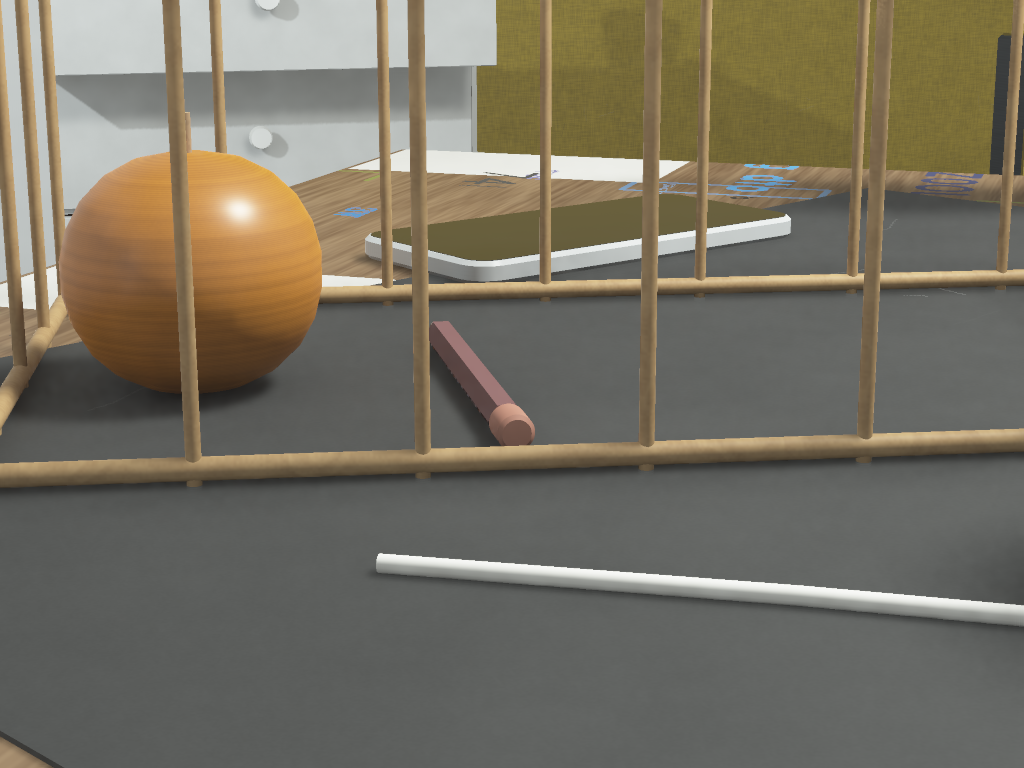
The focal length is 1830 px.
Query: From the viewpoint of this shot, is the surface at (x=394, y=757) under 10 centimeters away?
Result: no
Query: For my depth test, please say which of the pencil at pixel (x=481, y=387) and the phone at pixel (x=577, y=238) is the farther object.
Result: the phone
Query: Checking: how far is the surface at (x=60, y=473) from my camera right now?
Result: about 39.7 centimeters
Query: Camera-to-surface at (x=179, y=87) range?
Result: about 38.0 centimeters
